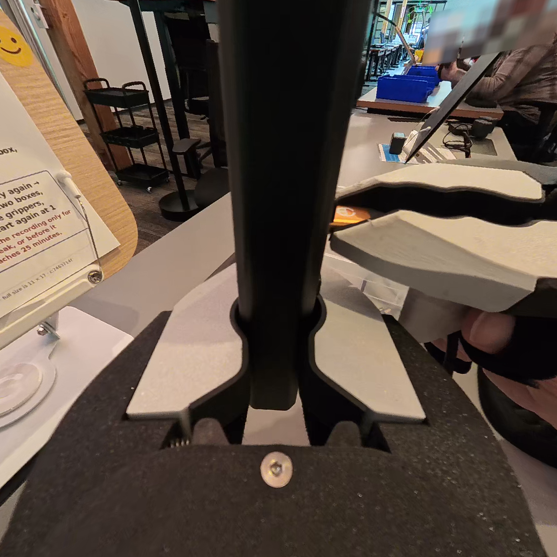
**Tell me how far it is between the plug at (x=351, y=213) and the grey table at (x=175, y=267). [cm]**
42.9 centimeters

**Tell me how far it is between pixel (x=32, y=338) and pixel (x=49, y=137). [cm]**
26.0 centimeters

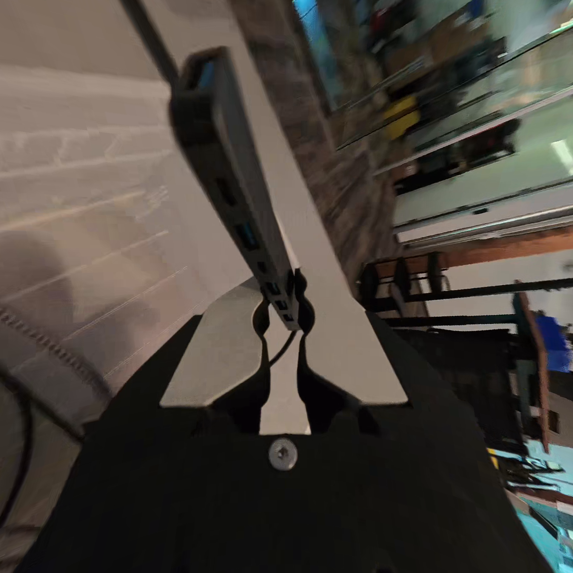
**Tell me how far it is between pixel (x=136, y=328) and the long grey usb hub at (x=235, y=173). [cm]**
17.0 centimeters

**Tell me how far it is between pixel (x=242, y=212) and pixel (x=517, y=471). [cm]**
397.9 centimeters

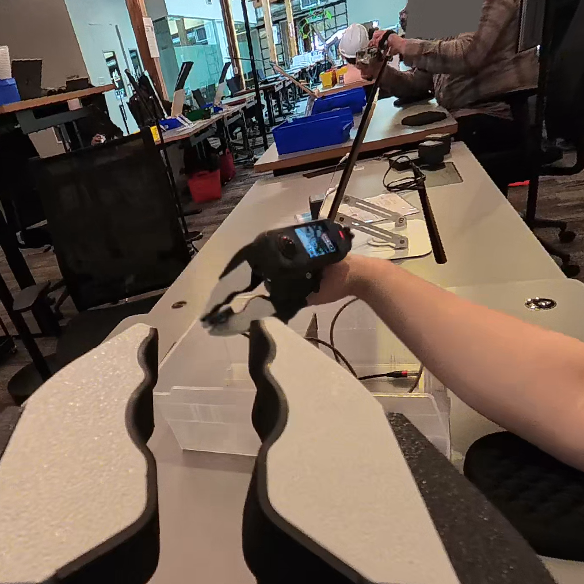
**Tell me how far it is between pixel (x=240, y=568) and pixel (x=97, y=282). [cm]**
146.8 centimeters

**Tell me how far it is between pixel (x=308, y=530) and pixel (x=349, y=71). [cm]**
441.0 centimeters

